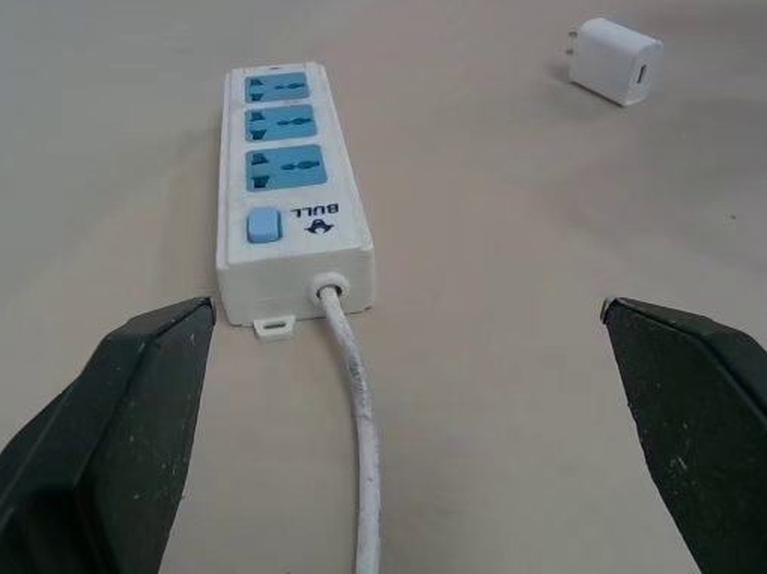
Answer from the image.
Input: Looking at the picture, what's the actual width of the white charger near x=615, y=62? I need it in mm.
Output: ~47 mm
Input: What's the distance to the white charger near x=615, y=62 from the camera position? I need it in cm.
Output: ~31.3 cm
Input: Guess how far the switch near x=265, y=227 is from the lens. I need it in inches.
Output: ~7.5 in
